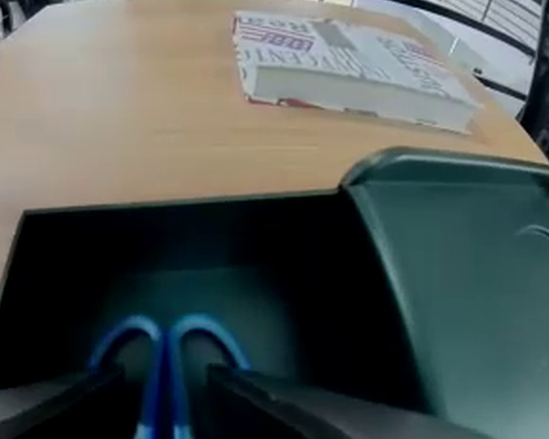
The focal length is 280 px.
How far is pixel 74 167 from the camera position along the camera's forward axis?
6.45 inches

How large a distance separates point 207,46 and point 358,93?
187 millimetres

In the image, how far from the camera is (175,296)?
0.141m

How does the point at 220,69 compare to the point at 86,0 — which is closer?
the point at 220,69

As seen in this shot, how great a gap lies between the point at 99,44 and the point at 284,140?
28.7 centimetres

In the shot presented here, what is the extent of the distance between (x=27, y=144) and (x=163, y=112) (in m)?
0.119

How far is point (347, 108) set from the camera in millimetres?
268

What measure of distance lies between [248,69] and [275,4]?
371mm

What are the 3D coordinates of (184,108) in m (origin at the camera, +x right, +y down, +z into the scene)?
(-0.071, -0.096, 0.227)

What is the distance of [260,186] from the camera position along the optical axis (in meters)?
0.190

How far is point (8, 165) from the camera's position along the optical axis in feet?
0.494

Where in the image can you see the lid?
[489,301]

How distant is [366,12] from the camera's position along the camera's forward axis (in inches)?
22.96

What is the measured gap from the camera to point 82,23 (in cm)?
33.7

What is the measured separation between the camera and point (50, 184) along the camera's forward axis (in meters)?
0.151

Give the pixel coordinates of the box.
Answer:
(131,252)

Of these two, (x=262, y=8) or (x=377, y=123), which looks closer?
(x=377, y=123)

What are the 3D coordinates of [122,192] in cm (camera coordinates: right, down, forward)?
(-9.4, -1.9, 16.2)
